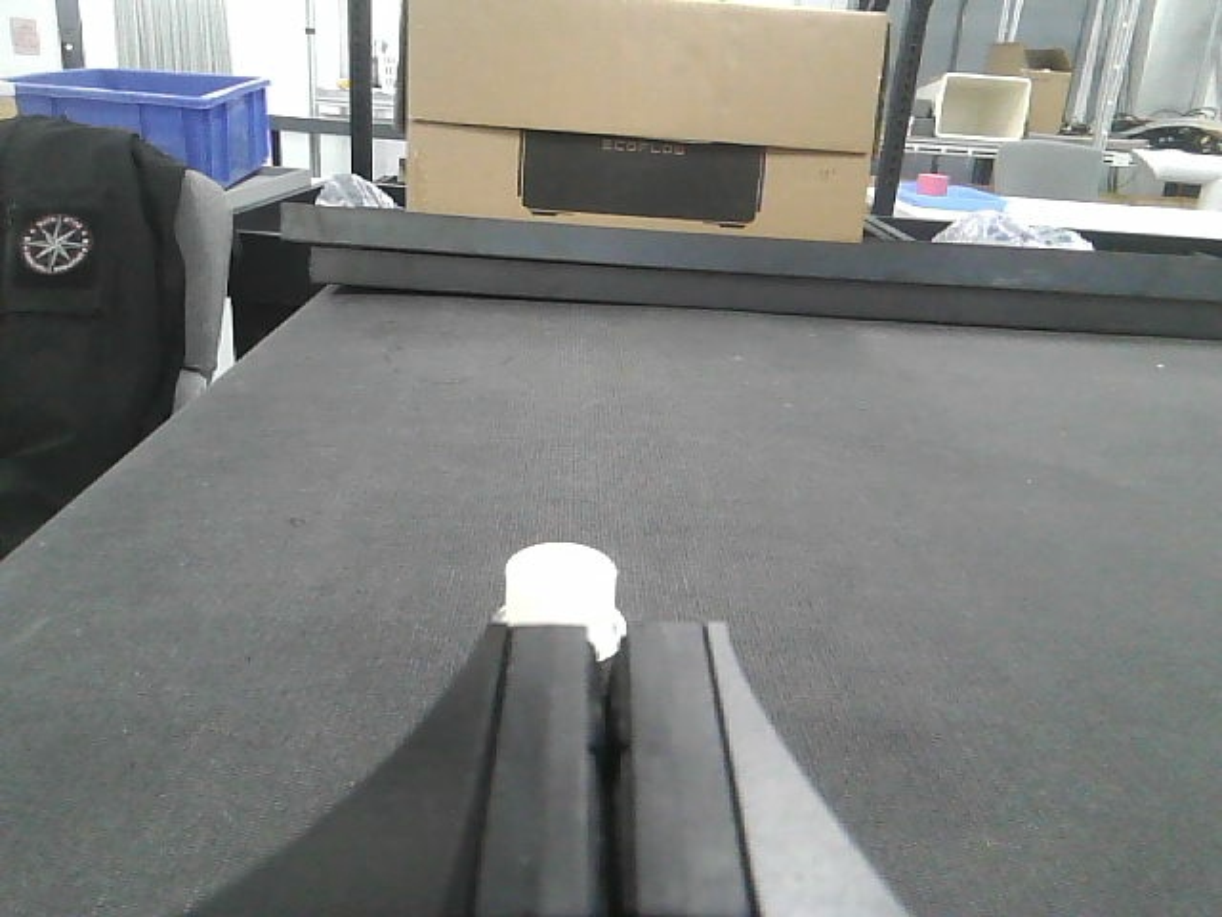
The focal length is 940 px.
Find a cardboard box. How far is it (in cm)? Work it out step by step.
Position in the image: (701, 115)
Endpoints: (408, 96), (875, 127)
Apparent size = sqrt((875 - 408)^2 + (127 - 96)^2) = 468 px
Physical size: about 46.6 cm
Depth = focal length * physical size / apparent size = 940 * 46.6 / 468 = 93.6 cm
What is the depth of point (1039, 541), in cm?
50.4
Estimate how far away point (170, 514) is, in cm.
49.2
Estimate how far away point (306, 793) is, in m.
0.308
